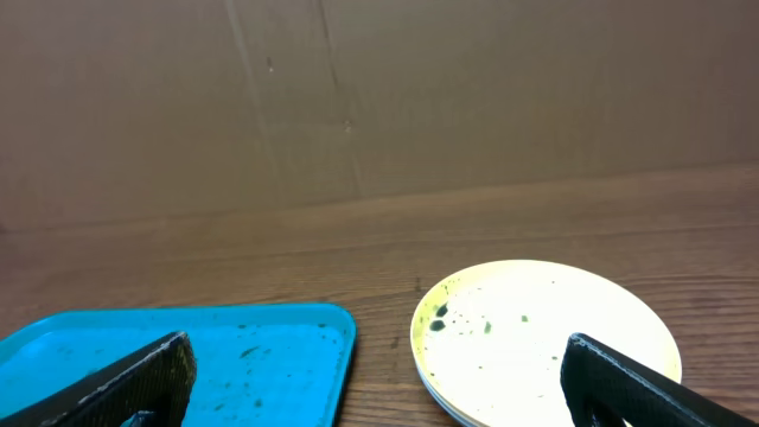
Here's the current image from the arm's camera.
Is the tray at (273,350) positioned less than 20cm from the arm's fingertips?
No.
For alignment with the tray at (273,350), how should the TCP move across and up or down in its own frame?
Left 9.8cm, down 19.7cm.
